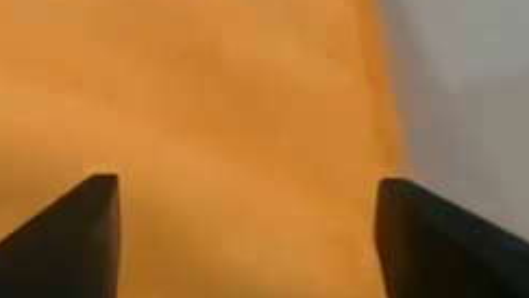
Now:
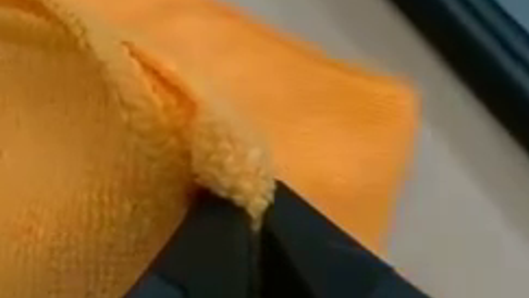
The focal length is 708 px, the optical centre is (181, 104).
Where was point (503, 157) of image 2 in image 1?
out of view
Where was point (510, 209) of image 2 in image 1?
out of view
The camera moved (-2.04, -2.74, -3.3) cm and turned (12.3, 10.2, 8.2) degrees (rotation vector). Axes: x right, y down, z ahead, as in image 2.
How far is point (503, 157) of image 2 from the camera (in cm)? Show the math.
Same point in image 1: out of view, so can't triangulate
Depth: about 27.3 cm
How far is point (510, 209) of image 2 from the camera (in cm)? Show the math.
Same point in image 1: out of view, so can't triangulate
Depth: about 25.9 cm
